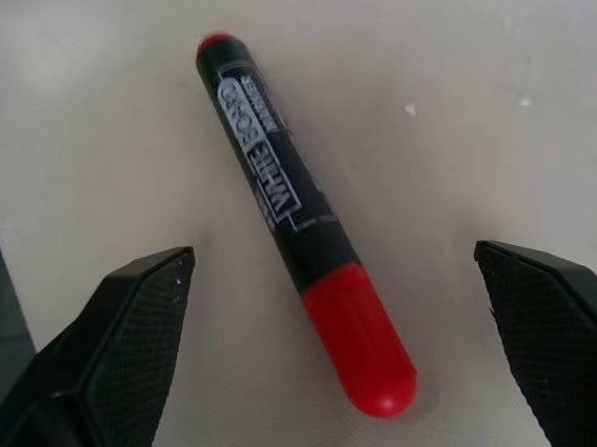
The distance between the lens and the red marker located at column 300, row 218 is 4.5 inches.
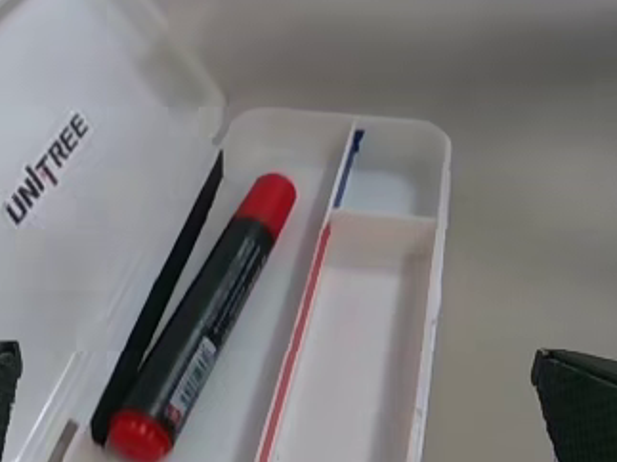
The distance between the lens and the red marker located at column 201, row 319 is 8.7 inches.
